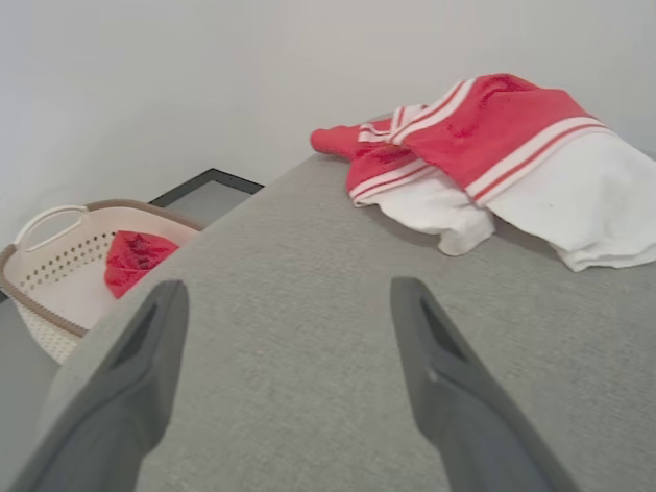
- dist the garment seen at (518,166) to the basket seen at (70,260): 26.3 inches.
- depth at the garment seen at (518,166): 13.3 inches.
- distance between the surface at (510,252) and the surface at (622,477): 5.6 inches.
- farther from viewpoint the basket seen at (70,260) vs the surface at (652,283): The basket seen at (70,260).
